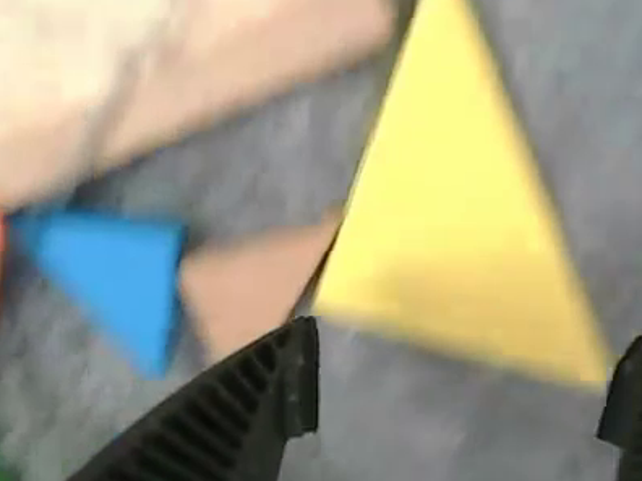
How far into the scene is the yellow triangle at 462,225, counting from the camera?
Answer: Approximately 149mm.
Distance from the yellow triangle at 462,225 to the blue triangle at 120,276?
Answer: Approximately 70mm.
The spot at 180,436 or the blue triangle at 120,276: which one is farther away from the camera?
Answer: The blue triangle at 120,276.
